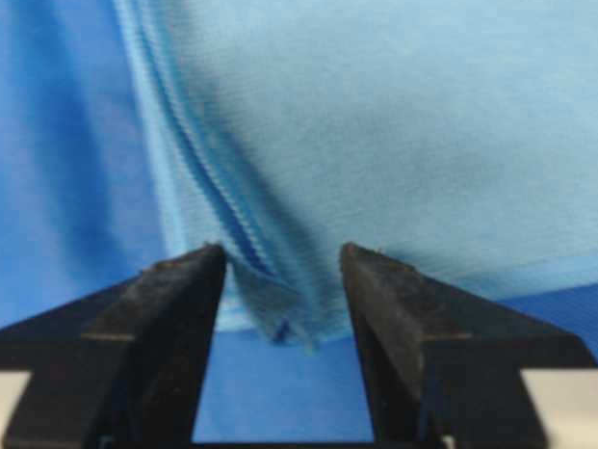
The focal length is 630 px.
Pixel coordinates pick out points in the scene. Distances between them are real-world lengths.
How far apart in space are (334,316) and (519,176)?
6.7 centimetres

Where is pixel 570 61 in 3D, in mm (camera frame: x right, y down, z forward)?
(76, -46, 177)

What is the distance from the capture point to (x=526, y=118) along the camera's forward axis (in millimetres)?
180

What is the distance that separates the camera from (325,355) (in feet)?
0.615

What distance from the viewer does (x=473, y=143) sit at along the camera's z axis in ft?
0.597

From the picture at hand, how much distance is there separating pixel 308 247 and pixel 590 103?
3.51 inches

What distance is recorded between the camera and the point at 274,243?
184 millimetres

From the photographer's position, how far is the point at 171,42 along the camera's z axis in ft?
0.621

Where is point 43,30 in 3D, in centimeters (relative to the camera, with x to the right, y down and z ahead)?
(-8.2, -6.3, 20.2)

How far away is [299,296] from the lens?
18.0 cm

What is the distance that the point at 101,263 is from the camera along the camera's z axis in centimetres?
19.6

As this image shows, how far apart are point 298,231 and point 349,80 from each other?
4.8 cm

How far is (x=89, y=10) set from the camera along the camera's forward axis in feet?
0.659

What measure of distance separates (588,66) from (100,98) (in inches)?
5.74

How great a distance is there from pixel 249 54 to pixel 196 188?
0.151 feet

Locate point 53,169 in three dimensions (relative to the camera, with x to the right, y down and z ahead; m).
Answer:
(-0.079, -0.018, 0.200)

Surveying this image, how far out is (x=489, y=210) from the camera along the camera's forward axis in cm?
18.1

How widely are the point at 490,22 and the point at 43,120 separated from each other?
14.1 centimetres
